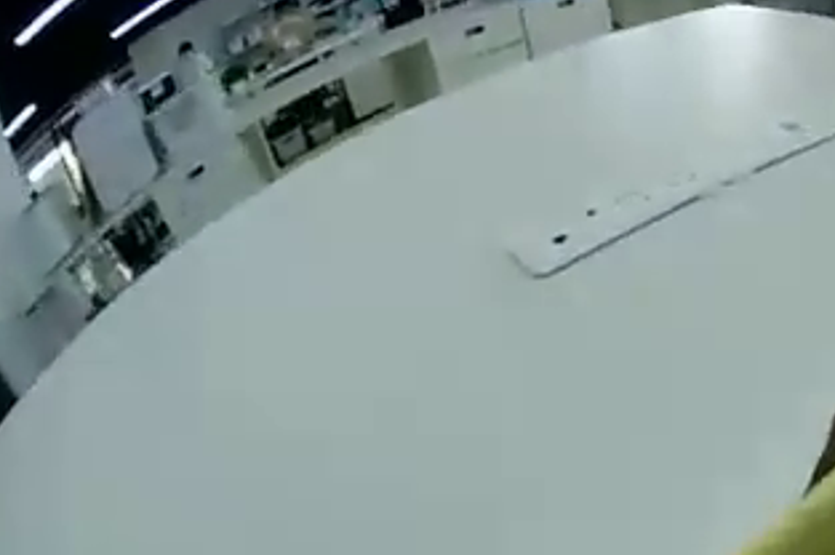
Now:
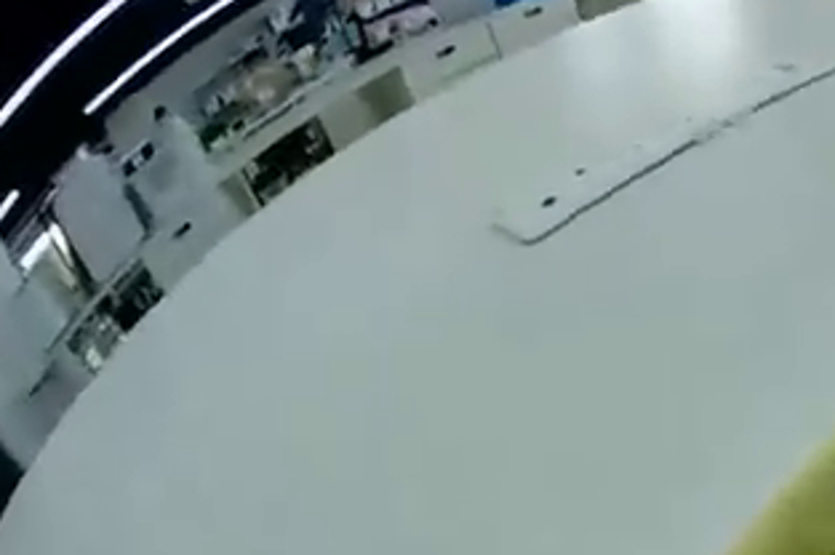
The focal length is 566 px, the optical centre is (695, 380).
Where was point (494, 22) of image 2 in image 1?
[526, 8]
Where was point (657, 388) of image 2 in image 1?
[639, 439]
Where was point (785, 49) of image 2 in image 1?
[805, 100]
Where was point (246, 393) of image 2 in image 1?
[261, 375]
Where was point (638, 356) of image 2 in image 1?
[627, 407]
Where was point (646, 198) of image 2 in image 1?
[650, 249]
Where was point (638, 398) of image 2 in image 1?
[623, 446]
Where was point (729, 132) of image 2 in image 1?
[735, 189]
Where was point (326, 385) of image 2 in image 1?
[342, 383]
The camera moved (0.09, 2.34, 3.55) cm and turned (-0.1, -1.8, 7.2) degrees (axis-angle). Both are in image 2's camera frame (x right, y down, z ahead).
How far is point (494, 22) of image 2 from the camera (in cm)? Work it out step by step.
Match in image 1: (526, 8)
Lens distortion: too large to triangulate
Depth by eye ≈ 180.8 cm
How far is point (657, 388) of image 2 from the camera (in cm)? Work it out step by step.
Match in image 1: (639, 439)
Lens distortion: small
Without the rotation = (639, 439) rotated by (0.1, 1.8, -7.2) degrees = (665, 443)
Shift in y = 443 − 388 = 55 px
Pixels from centre = 443 − 380 = 63 px
Depth = (focal length × move down − pixels from centre × move ahead) ÷ shift = (566 × 2.34 − 63 × 3.55) ÷ 55 = (1324.44 − 223.65) ÷ 55 = 1100.79 ÷ 55 = 20.0 cm
